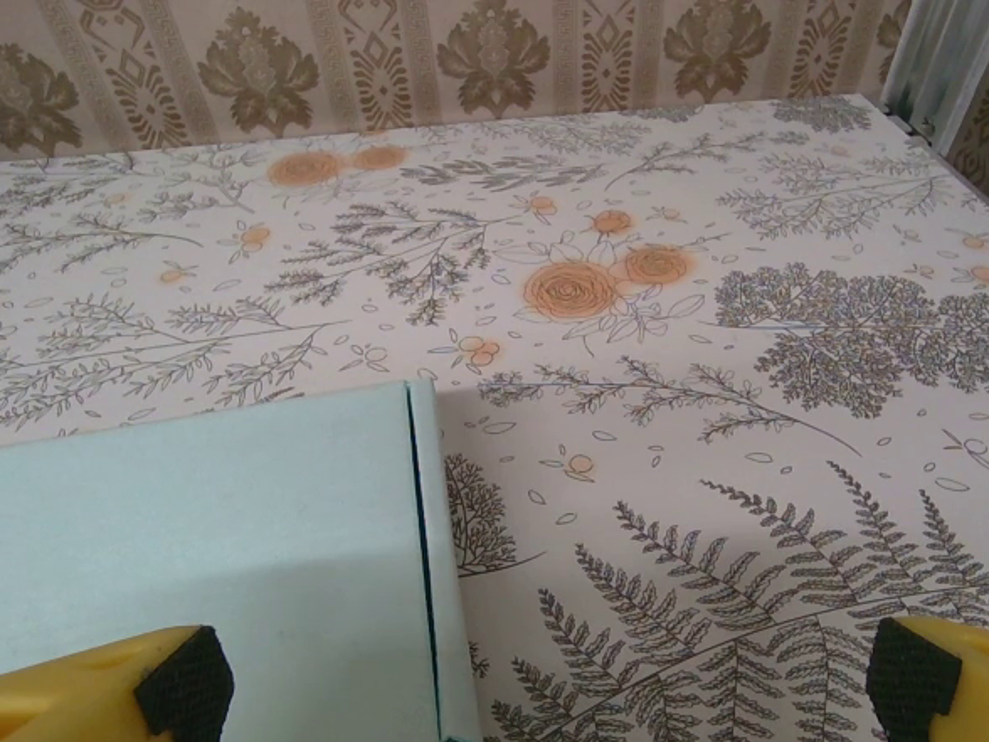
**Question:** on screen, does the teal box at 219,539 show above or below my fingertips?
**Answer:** above

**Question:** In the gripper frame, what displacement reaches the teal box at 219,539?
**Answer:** left: 75 millimetres, down: 20 millimetres and forward: 54 millimetres

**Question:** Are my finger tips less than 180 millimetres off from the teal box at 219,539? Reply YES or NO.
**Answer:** YES

